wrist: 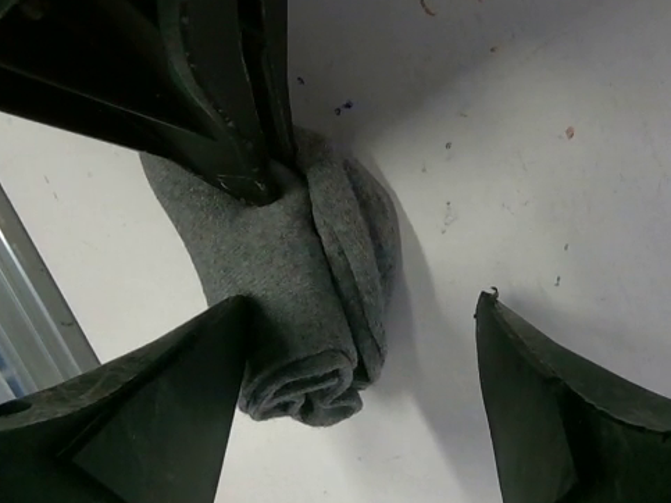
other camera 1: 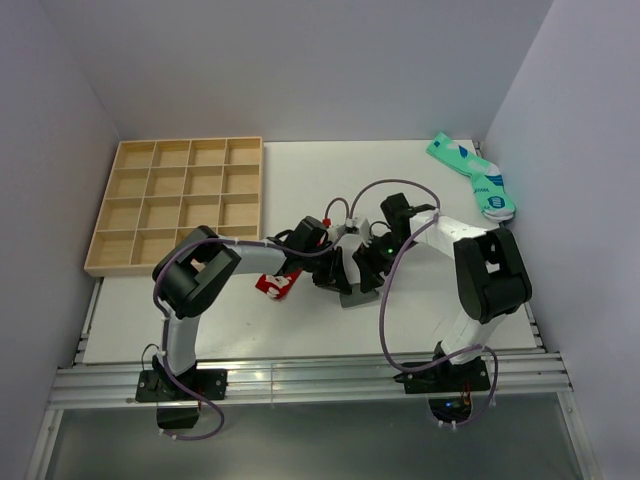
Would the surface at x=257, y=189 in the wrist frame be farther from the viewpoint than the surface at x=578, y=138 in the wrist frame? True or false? true
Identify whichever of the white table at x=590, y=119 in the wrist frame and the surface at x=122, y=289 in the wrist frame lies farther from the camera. the surface at x=122, y=289 in the wrist frame
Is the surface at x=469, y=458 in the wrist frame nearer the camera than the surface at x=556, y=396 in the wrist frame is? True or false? false
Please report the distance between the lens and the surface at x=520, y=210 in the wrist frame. 14.1 cm
